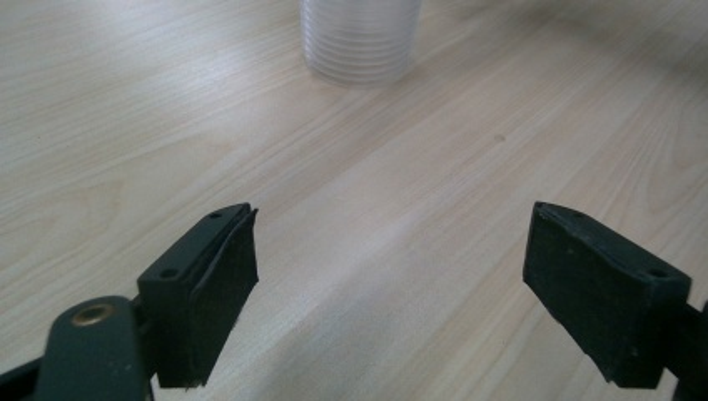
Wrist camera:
Between the spot at pixel column 678, row 258 and the spot at pixel column 568, row 102, the greater distance from the camera belongs to the spot at pixel column 568, row 102.
Comparing the spot at pixel column 585, row 67 with the spot at pixel column 211, row 89, the nearer to the camera is the spot at pixel column 211, row 89.
distance from the spot at pixel column 496, row 174 to the spot at pixel column 124, row 189 is roughly 0.19 m
The range from the camera to the spot at pixel column 161, row 39 is 0.24 m.
The segment joining the spot at pixel column 678, row 258 and the spot at pixel column 568, row 102 has a length of 0.11 m.
